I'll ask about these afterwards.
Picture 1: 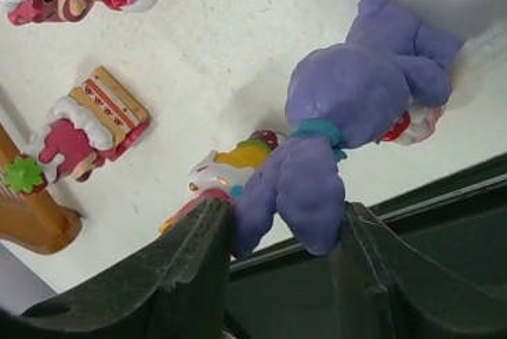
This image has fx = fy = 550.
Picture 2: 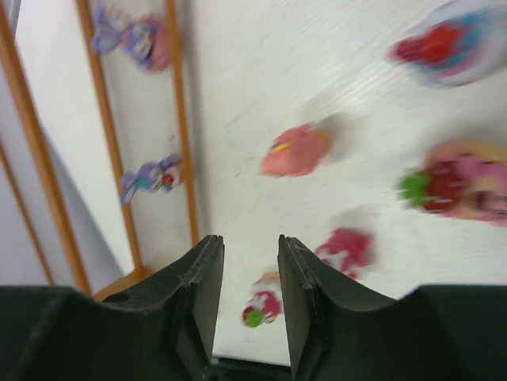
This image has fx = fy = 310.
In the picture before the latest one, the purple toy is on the right.
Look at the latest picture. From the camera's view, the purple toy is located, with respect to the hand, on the left.
